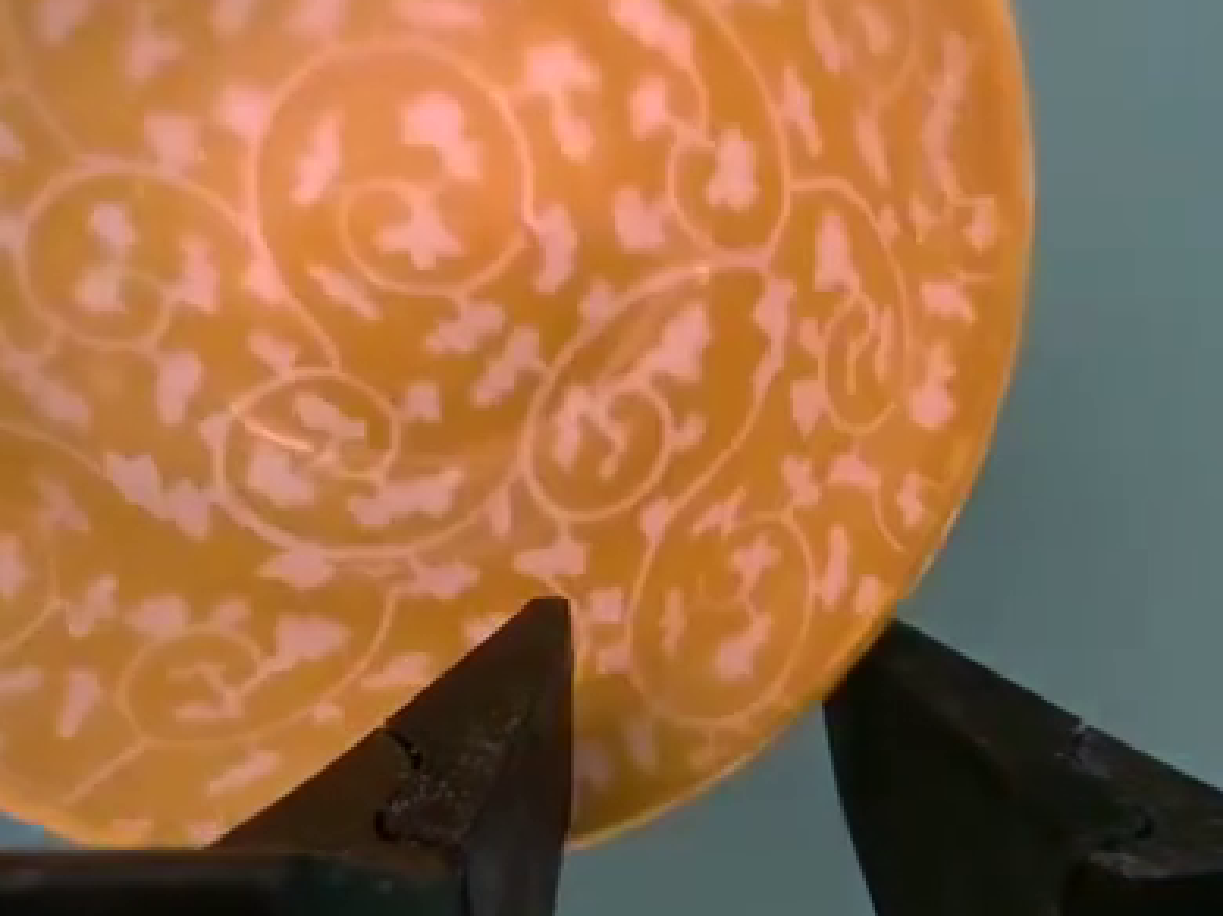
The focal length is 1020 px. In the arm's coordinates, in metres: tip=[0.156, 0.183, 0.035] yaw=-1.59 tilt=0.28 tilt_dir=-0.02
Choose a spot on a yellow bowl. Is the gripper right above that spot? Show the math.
Yellow bowl: at (286, 337)
Going straight down, the gripper lands at: (698, 649)
Offset right in the picture ≈ -0.051 m
Offset up in the picture ≈ 0.035 m
Picture right, in the arm's axes = (cos(yaw), sin(yaw)) = (cos(-1.59), sin(-1.59)) = (-0.019, -1.000)
Picture up, in the arm's axes = (-sin(yaw), cos(yaw)) = (1.000, -0.019)
Move = offset right × picture right + offset up × picture up = -0.051 × (-0.019, -1.000) + 0.035 × (1.000, -0.019) = (0.036, 0.050) m
Target = tip + move = (0.156, 0.183) + (0.036, 0.050) = (0.192, 0.233) m
Length of the move = √(0.036² + 0.050²) = 0.062 m
Lined up (within 0.02 m)? 0.062 ≥ 0.02, so no
